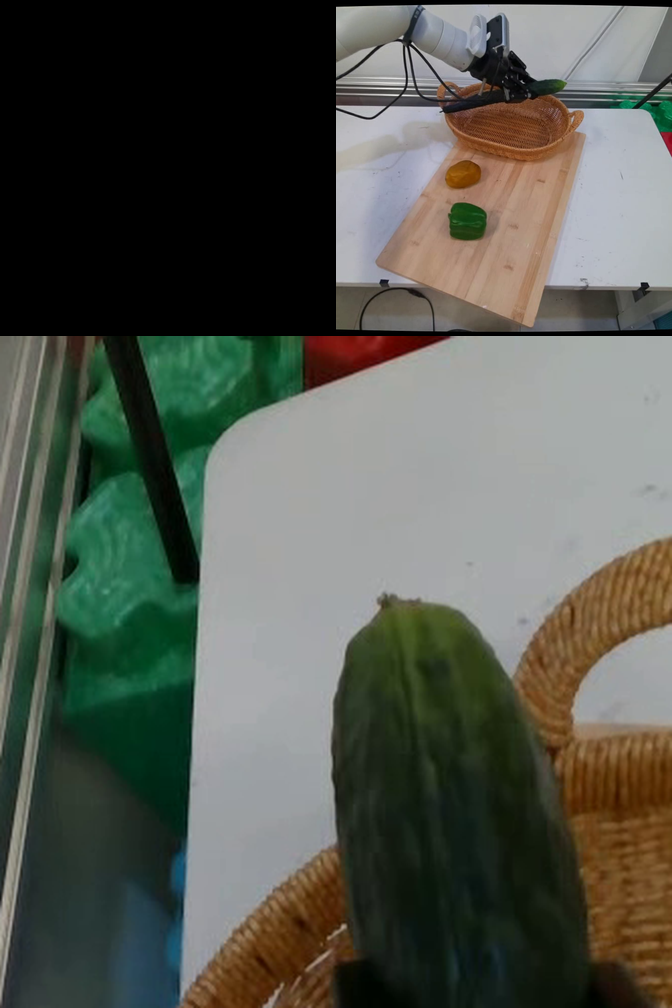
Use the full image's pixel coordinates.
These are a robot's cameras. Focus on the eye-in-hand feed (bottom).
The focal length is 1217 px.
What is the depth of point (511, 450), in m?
0.511
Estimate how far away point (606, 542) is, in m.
0.463
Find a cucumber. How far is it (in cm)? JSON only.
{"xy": [459, 922], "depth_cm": 15.6}
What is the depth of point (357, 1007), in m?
0.157
